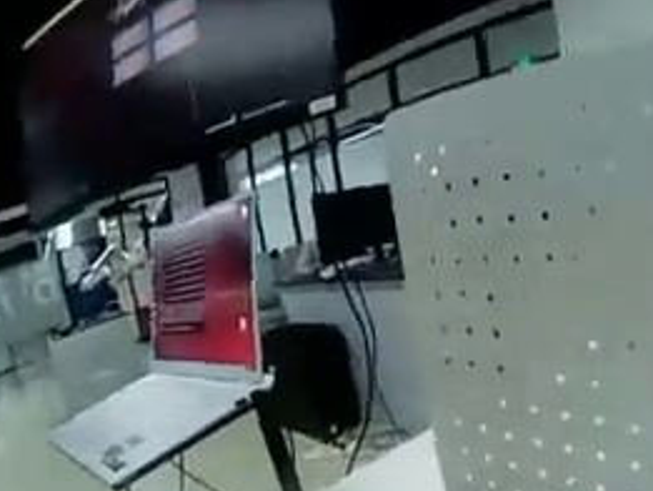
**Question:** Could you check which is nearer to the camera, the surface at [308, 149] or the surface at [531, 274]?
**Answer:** the surface at [531, 274]

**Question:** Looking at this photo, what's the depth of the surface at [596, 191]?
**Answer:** ~0.26 m

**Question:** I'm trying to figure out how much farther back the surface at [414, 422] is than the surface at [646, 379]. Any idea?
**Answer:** ~2.27 m

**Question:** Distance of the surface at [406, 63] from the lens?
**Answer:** ~4.74 m

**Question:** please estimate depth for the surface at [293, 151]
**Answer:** ~6.16 m

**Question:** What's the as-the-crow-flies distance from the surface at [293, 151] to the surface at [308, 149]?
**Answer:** ~0.27 m

